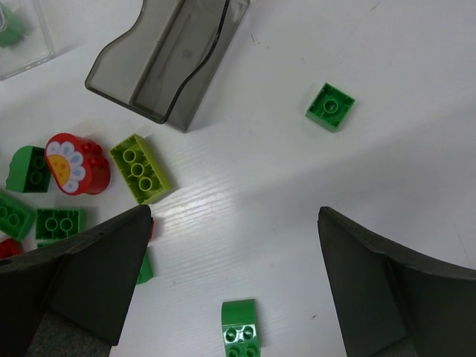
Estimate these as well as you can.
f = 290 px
Input: If the image were rotated 90 degrees counterclockwise, would the stray dark green square brick seen at (331, 105) be below or above the red lego seen at (78, 165)?
Output: above
Input: If the red lego seen at (78, 165) is tapped gently on its left side as the camera sees it, so it shifts a bit, are the stray dark green square brick seen at (331, 105) and the red lego seen at (78, 165) closer together or further apart afterwards?
Output: closer together
